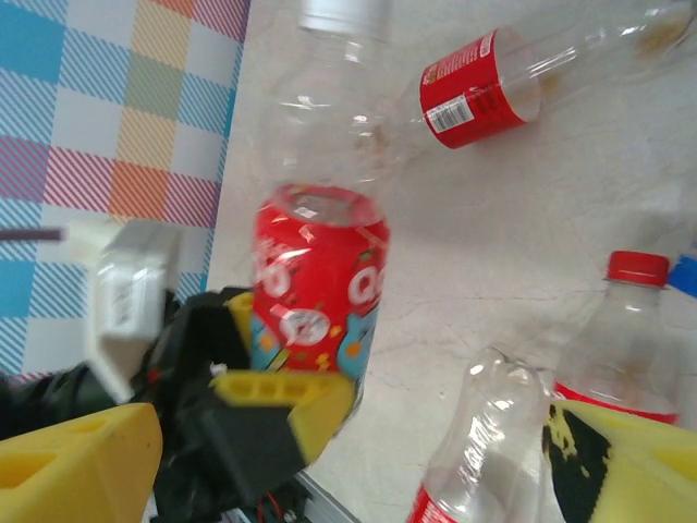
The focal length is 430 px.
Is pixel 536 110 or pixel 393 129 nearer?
pixel 536 110

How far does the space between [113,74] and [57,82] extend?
0.080 meters

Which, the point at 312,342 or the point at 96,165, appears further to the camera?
the point at 96,165

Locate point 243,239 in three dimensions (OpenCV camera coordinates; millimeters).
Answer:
(-156, -37, 670)

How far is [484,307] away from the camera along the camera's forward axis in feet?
1.154

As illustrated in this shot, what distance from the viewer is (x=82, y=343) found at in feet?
2.259

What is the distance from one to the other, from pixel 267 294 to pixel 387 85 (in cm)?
35.1

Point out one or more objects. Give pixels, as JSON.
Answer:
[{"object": "clear bottle", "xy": [480, 437]}]

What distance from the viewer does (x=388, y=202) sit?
0.443 metres

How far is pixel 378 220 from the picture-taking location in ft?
0.614

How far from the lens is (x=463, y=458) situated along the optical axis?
352 mm

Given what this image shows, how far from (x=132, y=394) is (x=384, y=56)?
42.1cm

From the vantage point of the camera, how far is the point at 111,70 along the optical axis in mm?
659

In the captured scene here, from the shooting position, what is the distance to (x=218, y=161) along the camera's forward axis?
79.2 centimetres

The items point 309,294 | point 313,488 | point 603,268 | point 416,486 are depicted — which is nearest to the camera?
point 309,294

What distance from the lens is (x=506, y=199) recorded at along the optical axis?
34.5cm

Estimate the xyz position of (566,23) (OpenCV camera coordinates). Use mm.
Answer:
(169, -181, 320)

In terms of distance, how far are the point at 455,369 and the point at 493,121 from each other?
0.203 meters
